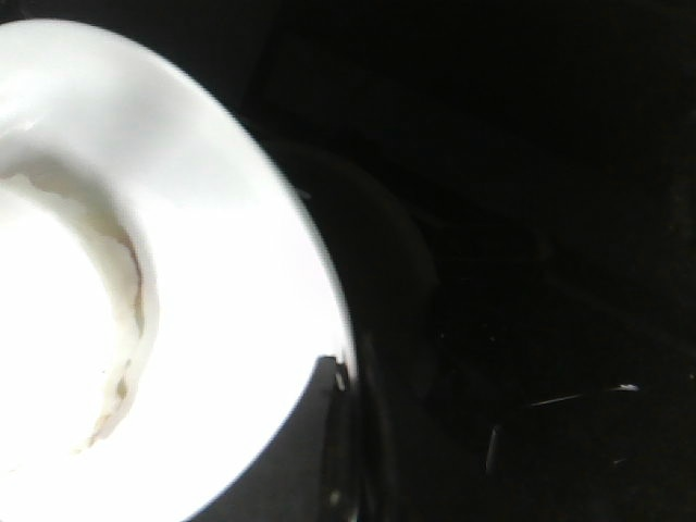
Camera distance of the point at 484,208? Use a full sentence. From the lens, the point at 484,208 is about 17.7 centimetres away.
depth from camera for the plate @ 245,228
Use a full sentence. The plate @ 245,228 has a depth from the camera of 12.5 centimetres.
How far does the camera sit from the egg @ 54,327? Use a full sentence. Measured from the camera, the egg @ 54,327 is 13.3 centimetres away.
Tell me the distance from the camera to the point at 481,298. Use a full sentence. Looking through the camera, the point at 481,298 is about 17.9 centimetres away.
